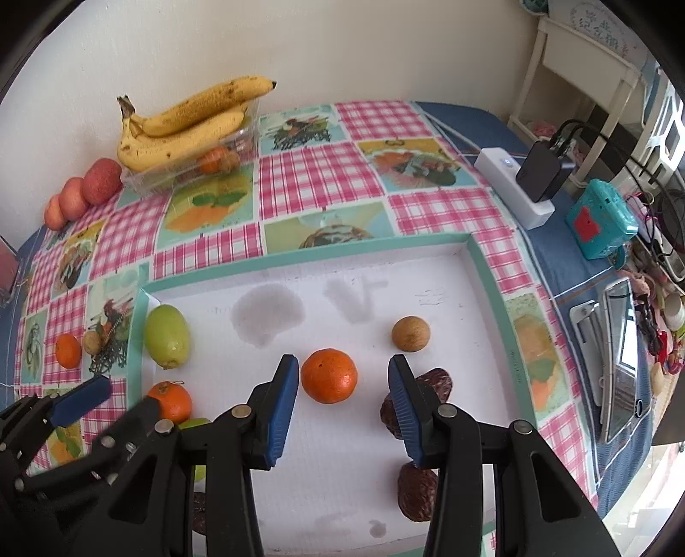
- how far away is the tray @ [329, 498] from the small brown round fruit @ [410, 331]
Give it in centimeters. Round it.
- It comes to 13 centimeters.
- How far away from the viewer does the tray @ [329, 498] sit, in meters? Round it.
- It's roughly 0.14 meters from the lens.
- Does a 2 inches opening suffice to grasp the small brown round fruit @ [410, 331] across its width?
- yep
